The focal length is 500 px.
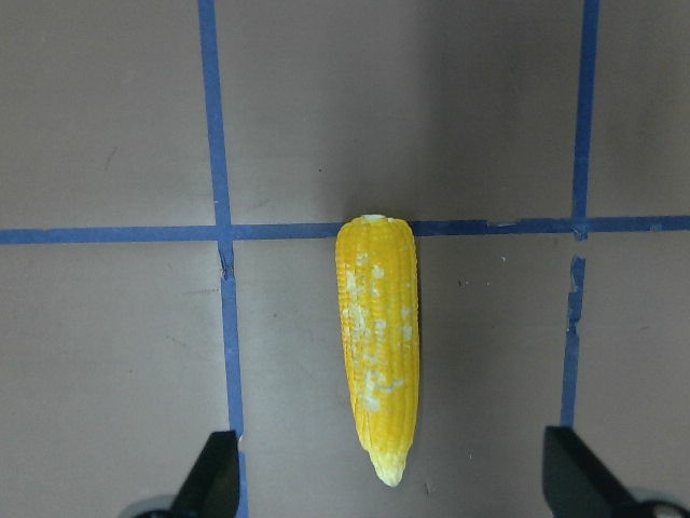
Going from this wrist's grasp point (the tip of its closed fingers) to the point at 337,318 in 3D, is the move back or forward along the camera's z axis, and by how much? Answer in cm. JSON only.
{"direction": "forward", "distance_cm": 18.6}

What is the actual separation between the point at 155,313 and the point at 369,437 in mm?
166

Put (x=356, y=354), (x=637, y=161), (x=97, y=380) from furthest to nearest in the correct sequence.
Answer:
(x=97, y=380)
(x=637, y=161)
(x=356, y=354)

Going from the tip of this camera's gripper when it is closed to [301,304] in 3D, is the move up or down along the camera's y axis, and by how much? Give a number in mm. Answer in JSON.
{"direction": "up", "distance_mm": 27}

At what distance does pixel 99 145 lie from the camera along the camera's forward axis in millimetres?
320

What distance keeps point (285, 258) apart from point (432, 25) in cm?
17.5

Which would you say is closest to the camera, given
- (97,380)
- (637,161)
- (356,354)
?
(356,354)

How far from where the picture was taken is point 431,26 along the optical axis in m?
0.309

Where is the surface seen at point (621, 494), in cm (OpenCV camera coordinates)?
(6.1, 5.2, 11.0)

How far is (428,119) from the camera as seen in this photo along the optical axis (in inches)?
12.60

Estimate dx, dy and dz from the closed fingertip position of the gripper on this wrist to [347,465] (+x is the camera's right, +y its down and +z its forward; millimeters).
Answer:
(-13, 93, 207)

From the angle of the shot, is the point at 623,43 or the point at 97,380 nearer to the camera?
the point at 623,43

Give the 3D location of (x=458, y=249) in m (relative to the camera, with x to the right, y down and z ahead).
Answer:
(0.075, -0.008, 0.337)

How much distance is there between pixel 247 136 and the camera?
0.321 meters

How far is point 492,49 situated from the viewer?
0.312 meters

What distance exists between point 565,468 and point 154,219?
0.284 m

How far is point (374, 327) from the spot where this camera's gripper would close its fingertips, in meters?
0.137

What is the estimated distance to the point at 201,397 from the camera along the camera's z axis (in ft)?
1.163

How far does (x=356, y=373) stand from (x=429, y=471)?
0.116 meters

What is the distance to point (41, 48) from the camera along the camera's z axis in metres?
0.308

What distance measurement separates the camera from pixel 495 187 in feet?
1.079

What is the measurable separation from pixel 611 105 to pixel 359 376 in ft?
0.773

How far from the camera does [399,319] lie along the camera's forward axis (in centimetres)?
29.8

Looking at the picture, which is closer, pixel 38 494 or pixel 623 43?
pixel 623 43

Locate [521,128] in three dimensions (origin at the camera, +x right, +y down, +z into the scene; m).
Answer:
(0.112, -0.085, 0.322)

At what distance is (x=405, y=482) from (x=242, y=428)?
127mm

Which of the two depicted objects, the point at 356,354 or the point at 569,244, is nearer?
the point at 356,354
